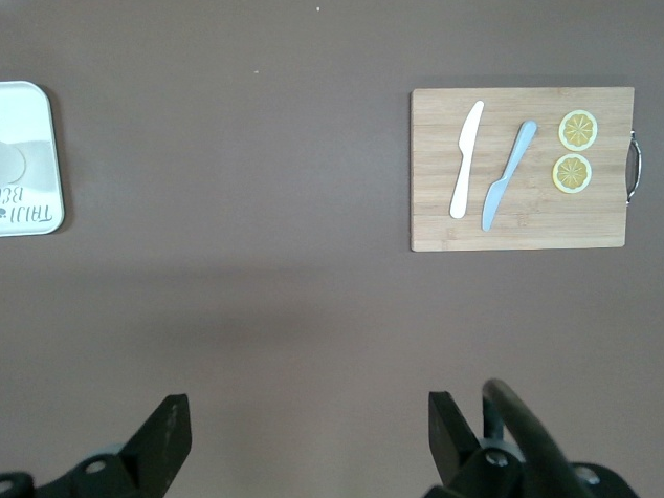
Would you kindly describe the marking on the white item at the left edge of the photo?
It has dark printed lettering that appears upside down in the photo.
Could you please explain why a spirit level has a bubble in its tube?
The bubble sits in the middle of the tube when the surface is level, so it shows whether something is straight.
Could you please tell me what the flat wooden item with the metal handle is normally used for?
It is normally used as a surface for cutting or chopping food.
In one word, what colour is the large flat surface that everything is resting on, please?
Grey
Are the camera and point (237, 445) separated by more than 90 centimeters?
no
